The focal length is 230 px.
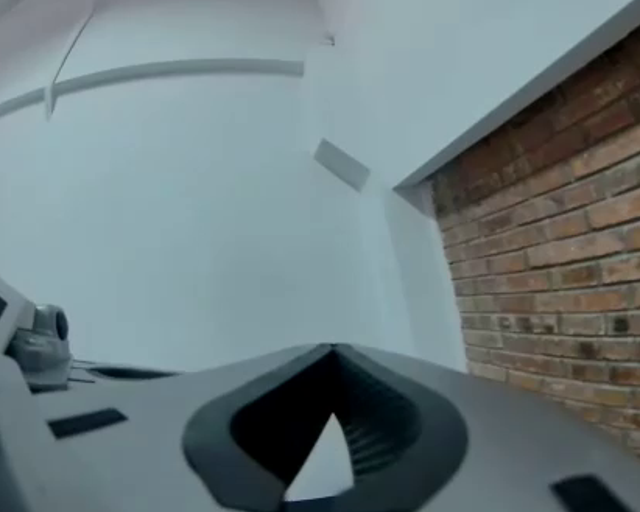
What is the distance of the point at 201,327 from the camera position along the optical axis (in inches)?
27.20

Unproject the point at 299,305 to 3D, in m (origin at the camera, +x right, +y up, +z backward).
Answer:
(-0.066, -0.161, -0.761)

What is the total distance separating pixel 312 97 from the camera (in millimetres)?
769

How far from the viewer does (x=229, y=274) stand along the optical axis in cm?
73.1

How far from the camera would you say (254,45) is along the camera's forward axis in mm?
792

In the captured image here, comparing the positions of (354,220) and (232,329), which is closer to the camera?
(232,329)

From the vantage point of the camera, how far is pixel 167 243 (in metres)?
0.699

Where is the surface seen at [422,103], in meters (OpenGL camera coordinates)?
(0.279, 0.412, -0.520)

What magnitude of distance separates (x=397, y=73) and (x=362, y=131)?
9.34 inches

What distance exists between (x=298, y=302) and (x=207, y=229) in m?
0.379

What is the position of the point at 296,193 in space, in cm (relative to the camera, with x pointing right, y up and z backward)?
(-8.5, 22.0, -81.1)

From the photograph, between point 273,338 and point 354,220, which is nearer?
point 273,338

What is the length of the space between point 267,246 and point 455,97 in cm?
68.8

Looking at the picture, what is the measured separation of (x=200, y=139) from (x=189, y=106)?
177 millimetres

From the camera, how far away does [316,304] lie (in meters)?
0.773

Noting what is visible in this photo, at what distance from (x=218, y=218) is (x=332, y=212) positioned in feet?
1.290

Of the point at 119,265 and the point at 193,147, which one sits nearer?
the point at 119,265

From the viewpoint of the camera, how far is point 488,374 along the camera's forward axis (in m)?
0.622

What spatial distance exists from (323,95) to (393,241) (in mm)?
603

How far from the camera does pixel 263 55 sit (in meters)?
0.798

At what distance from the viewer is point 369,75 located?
71.4 cm
